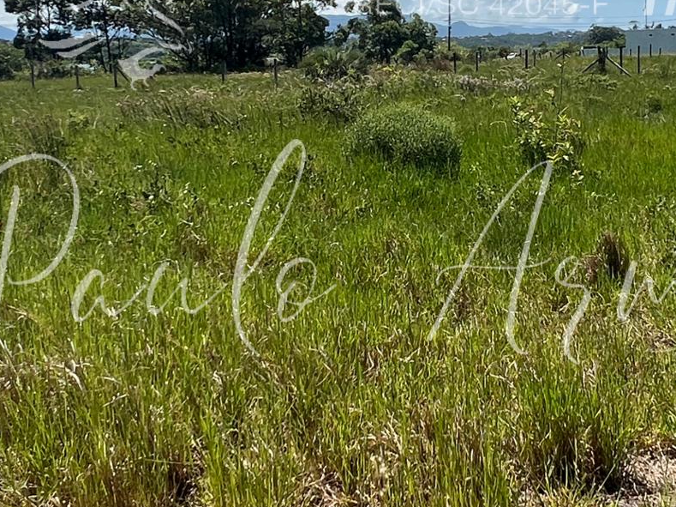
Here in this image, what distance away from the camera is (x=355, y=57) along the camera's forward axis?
24.7m

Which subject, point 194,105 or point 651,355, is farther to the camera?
point 194,105

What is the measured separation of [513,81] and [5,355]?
16.1 m

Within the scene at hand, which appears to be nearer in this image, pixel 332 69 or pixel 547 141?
pixel 547 141

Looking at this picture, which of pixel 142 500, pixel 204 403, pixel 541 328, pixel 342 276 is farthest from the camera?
pixel 342 276

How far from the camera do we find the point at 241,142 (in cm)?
1067

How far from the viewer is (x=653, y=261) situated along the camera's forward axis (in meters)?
5.48

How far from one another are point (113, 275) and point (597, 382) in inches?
127

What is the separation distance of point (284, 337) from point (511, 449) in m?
1.39

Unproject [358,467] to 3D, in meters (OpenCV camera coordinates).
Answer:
(0.10, 0.78, 3.06)

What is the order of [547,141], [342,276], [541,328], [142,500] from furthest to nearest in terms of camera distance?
1. [547,141]
2. [342,276]
3. [541,328]
4. [142,500]

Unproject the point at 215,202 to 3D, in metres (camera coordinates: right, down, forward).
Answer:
(-1.15, -0.53, 7.97)

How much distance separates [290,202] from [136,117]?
6175 millimetres

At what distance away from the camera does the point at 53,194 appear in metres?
8.38

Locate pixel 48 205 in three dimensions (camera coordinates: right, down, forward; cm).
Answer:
(-267, -50, 796)

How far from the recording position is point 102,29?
5337 cm

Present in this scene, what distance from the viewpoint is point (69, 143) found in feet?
36.2

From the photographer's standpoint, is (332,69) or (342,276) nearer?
(342,276)

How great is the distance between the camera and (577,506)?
275 centimetres

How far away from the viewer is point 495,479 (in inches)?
107

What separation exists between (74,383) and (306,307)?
1.34 meters

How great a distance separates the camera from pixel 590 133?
10709mm

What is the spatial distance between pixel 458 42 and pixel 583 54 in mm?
17821
